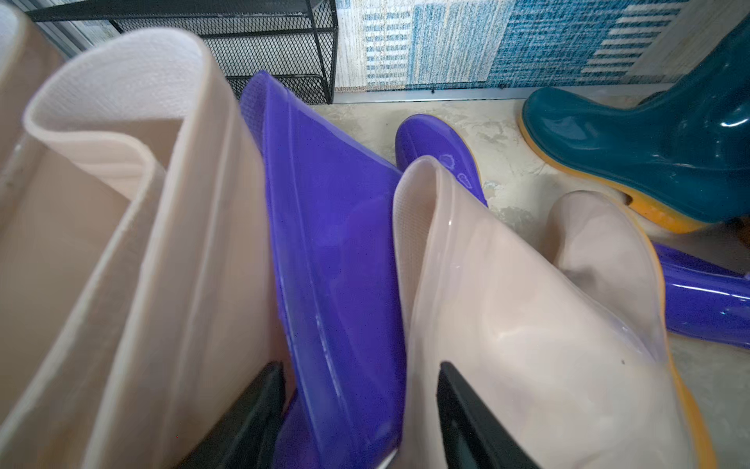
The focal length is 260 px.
<question>The beige boot at (553, 339) stays where it is. Does the dark teal boot at (668, 150) need to move up or down in the image to get there?
(A) up (B) down</question>
<answer>B</answer>
<question>For the beige boot at (553, 339) to come in line with the fixed gripper, does it have to move right?
(A) No (B) Yes</question>
<answer>A</answer>
<question>Given that the beige boot at (553, 339) won't move, must the dark teal boot at (668, 150) go left or right to reach it?
(A) left (B) right</question>
<answer>A</answer>
<question>The beige boot at (553, 339) doesn't move, so does the dark teal boot at (668, 150) have to travel farther from the camera or closer to the camera to get to it?
(A) farther (B) closer</question>
<answer>B</answer>
